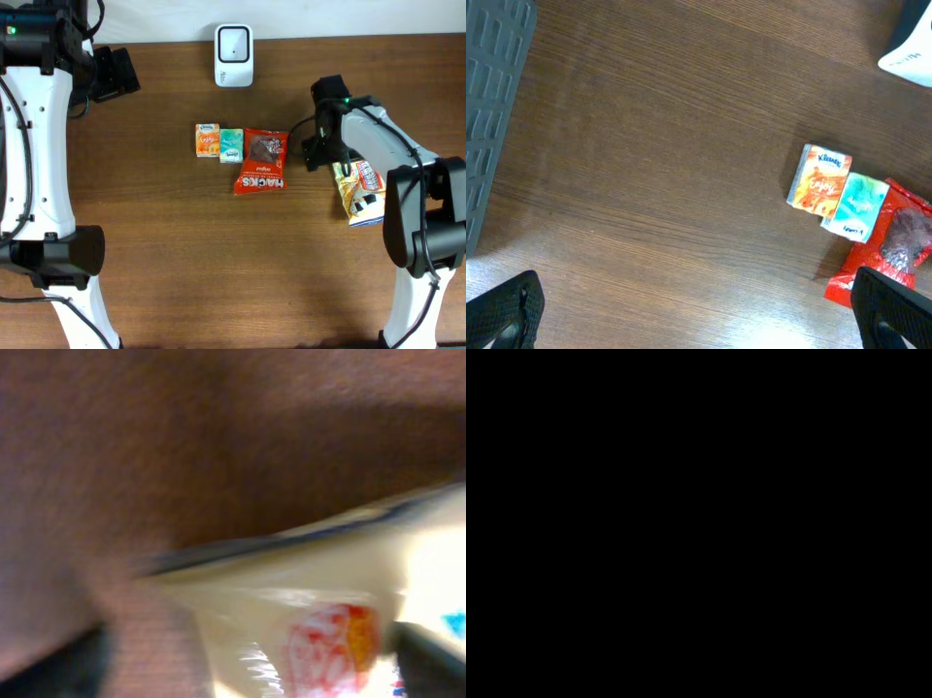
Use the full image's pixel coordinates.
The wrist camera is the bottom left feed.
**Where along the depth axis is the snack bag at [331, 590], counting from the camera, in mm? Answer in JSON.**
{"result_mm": 94}

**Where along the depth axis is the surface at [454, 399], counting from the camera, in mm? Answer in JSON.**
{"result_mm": 95}

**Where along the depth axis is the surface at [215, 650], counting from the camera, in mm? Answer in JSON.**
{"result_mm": 99}

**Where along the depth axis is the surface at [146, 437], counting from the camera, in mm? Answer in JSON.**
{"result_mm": 84}

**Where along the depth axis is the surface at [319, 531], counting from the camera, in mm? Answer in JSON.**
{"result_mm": 96}

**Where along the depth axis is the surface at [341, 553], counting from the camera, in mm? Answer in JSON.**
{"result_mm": 94}

